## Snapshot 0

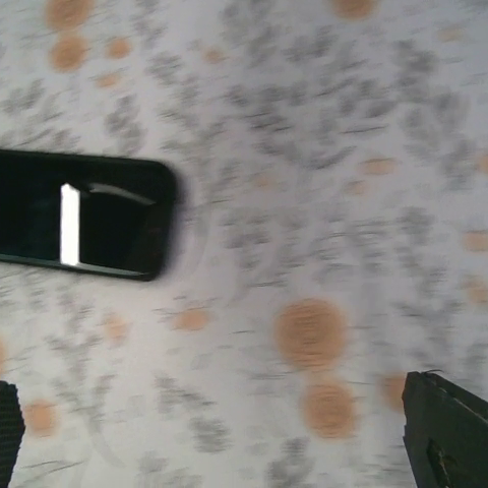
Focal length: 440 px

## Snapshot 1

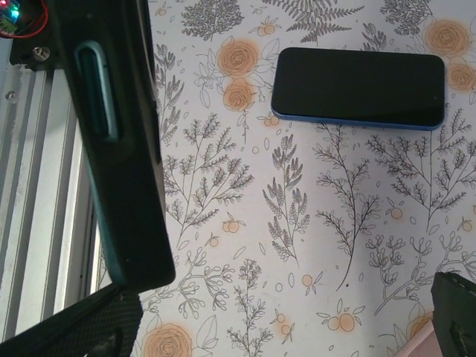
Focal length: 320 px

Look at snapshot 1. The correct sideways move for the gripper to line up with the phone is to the right.
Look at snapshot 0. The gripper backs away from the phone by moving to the right.
